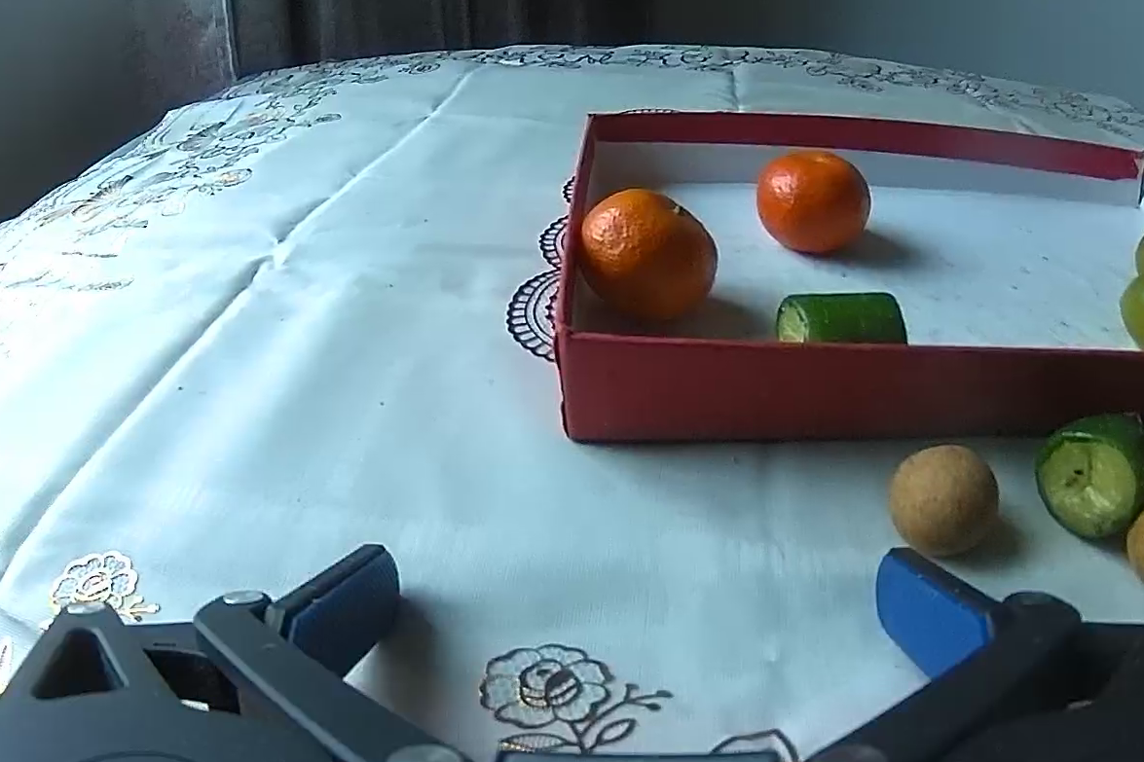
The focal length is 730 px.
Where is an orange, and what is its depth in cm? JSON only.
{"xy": [650, 261], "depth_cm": 21.5}
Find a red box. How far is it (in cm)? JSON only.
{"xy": [1002, 238], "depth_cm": 29.7}
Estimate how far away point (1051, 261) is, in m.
0.28
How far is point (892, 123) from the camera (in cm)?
32.4
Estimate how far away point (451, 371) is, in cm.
21.9
